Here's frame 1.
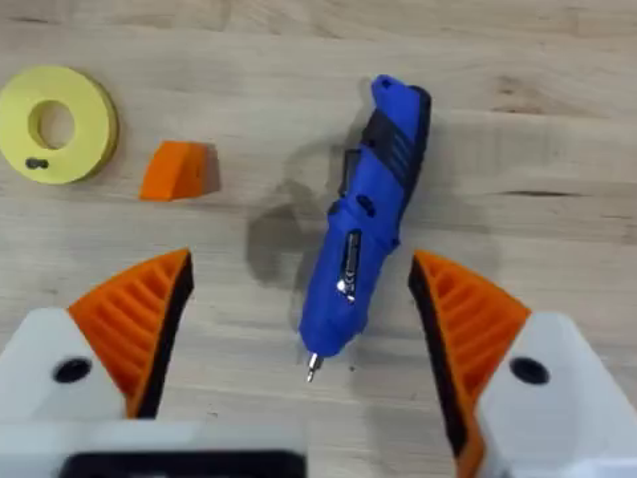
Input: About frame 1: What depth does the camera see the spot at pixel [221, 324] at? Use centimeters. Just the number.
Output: 39.2
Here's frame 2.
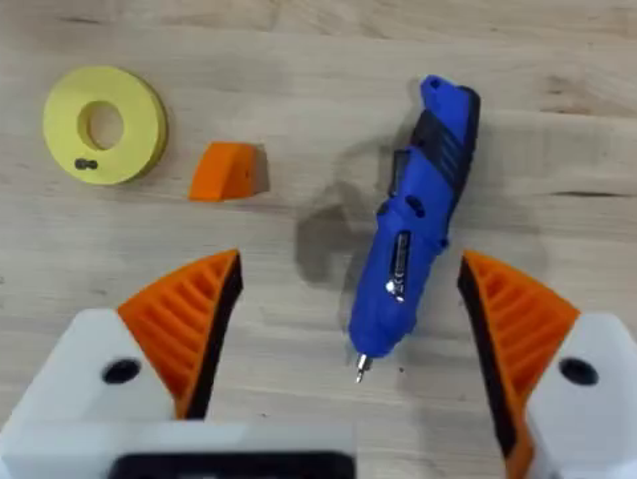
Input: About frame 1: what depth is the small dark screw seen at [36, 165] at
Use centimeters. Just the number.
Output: 34.7
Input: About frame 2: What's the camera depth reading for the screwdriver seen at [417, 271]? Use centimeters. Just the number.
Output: 34.1
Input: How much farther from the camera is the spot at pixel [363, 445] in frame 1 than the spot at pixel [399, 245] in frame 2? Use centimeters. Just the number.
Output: 7.0
